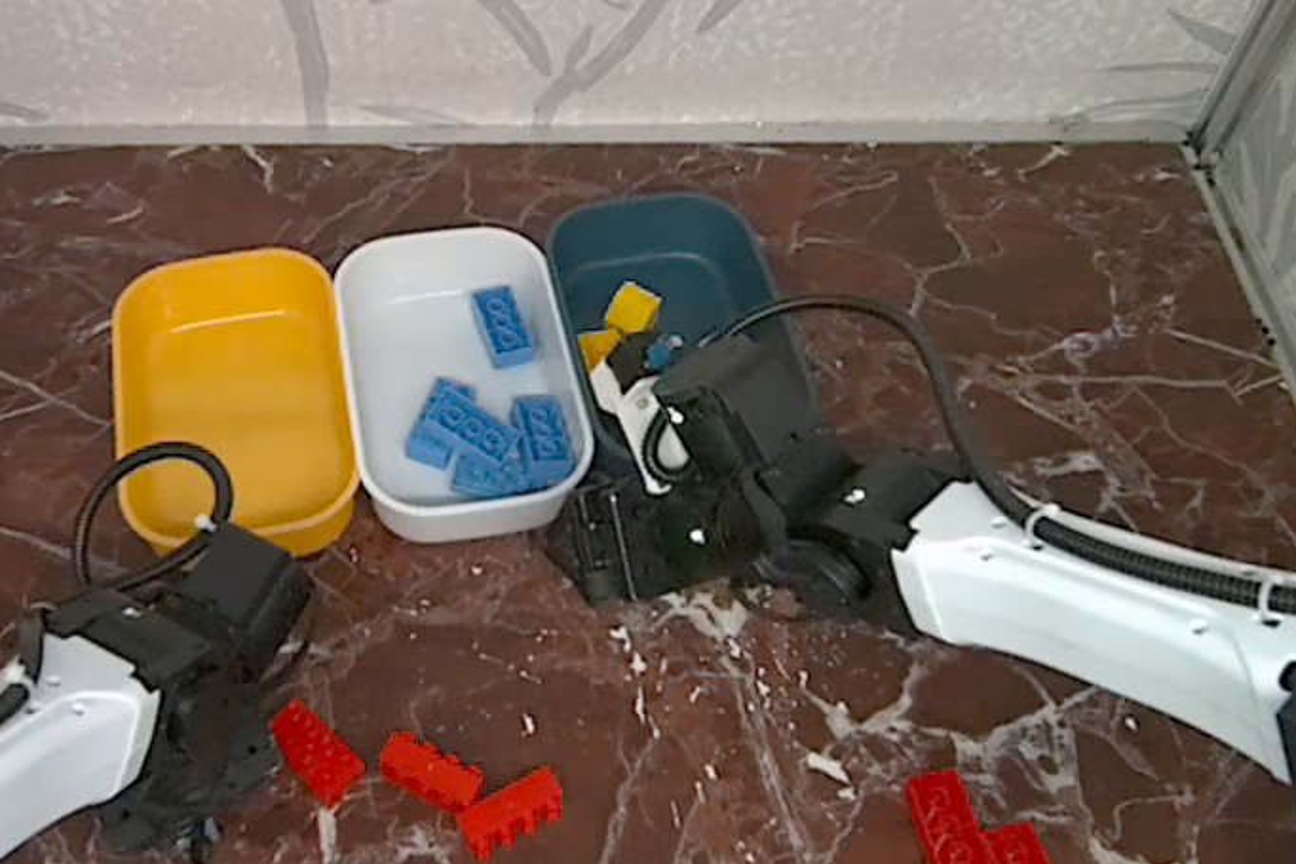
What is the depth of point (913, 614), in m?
0.627
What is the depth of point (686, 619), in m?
0.945
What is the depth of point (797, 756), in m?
0.884
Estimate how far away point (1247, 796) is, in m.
0.872
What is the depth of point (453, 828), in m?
0.846
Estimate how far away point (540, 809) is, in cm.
84.5
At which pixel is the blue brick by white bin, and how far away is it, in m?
(542, 424), 1.009 m
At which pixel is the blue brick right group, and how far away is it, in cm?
(502, 319), 107.4 cm
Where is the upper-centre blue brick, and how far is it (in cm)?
(474, 475), 100.4 cm
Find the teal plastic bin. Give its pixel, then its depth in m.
(707, 259), 1.125 m
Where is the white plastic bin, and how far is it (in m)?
(409, 319), 1.094 m
